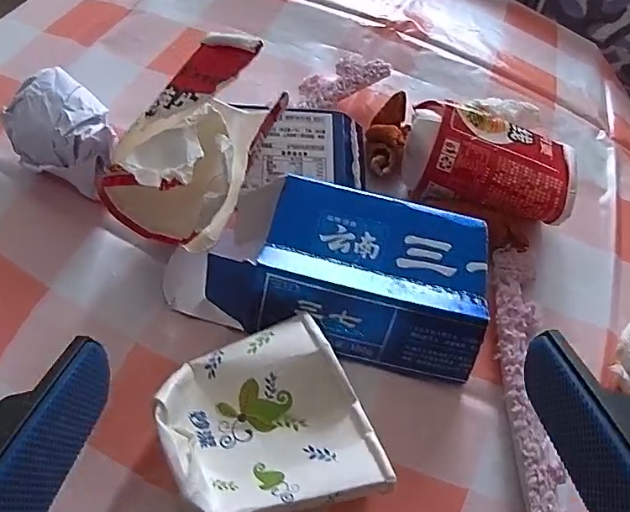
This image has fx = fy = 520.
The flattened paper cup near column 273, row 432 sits 0.195 m from the camera.
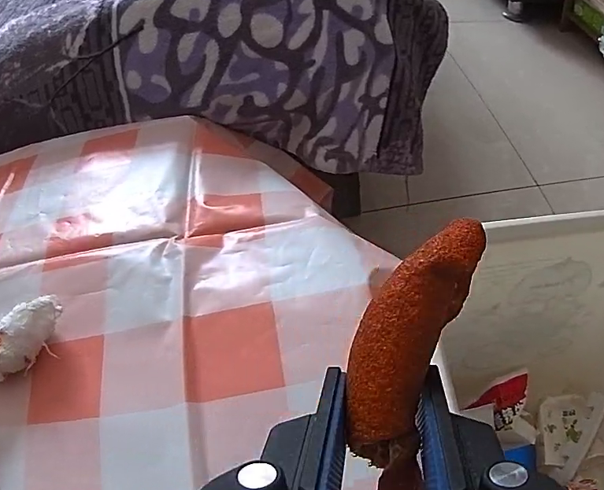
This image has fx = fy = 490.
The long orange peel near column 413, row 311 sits 0.104 m from the camera.
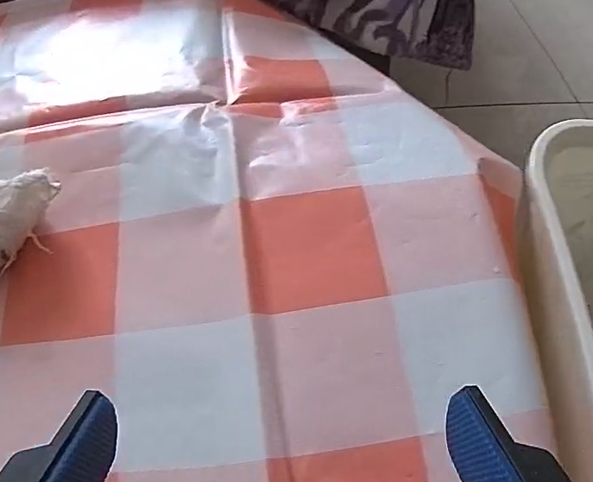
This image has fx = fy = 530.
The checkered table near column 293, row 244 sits 0.221 m from the camera.
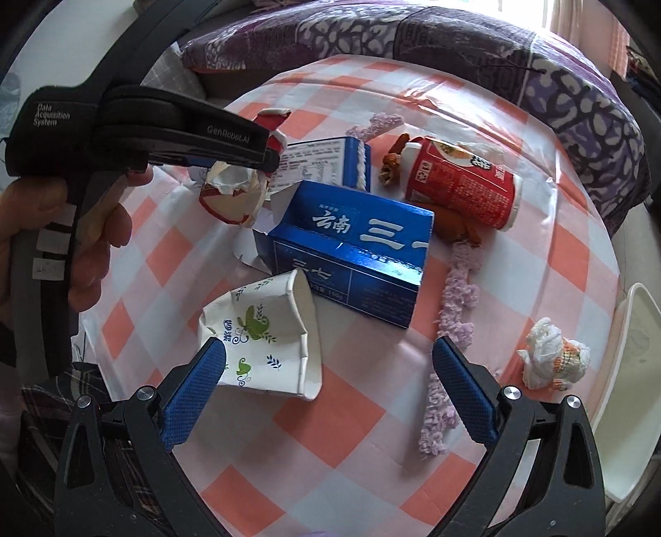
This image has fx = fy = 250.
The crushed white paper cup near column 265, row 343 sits 0.150 m from the camera.
